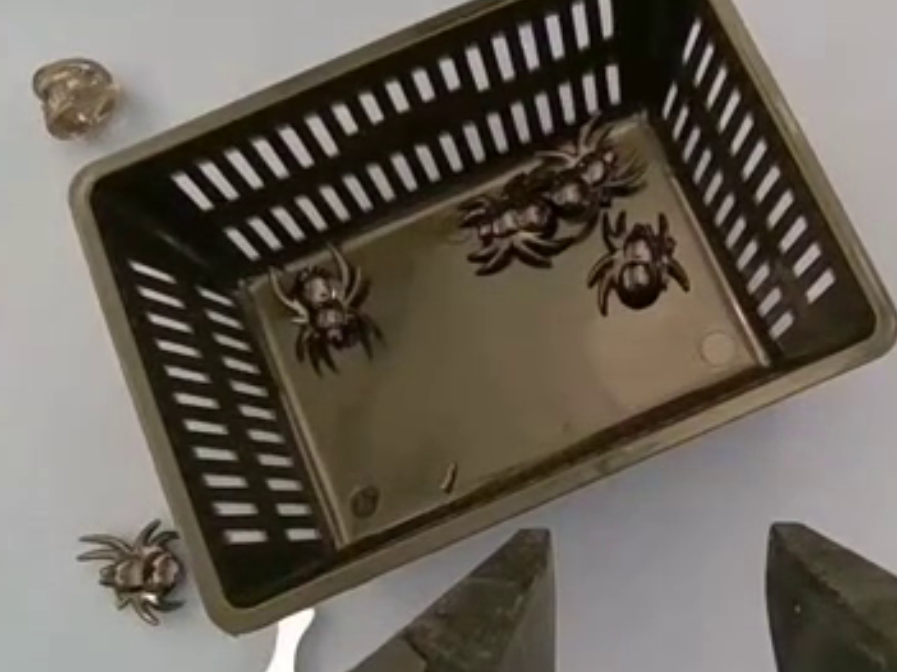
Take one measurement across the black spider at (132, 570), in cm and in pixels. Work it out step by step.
True size ~ 2.2 cm
Edges: (126, 540), (143, 620)
Size in the image = sqrt((143 - 126)**2 + (620 - 540)**2) = 82 px
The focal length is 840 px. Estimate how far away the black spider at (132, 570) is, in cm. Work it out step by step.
Distance from the camera = focal length * true size / size in the image = 840 * 2.2 / 82 = 22.5 cm
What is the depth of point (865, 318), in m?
0.174
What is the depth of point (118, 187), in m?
0.191
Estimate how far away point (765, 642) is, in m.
0.215
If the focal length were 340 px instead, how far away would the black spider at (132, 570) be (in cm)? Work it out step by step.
Distance from the camera = focal length * true size / size in the image = 340 * 2.2 / 82 = 9.1 cm
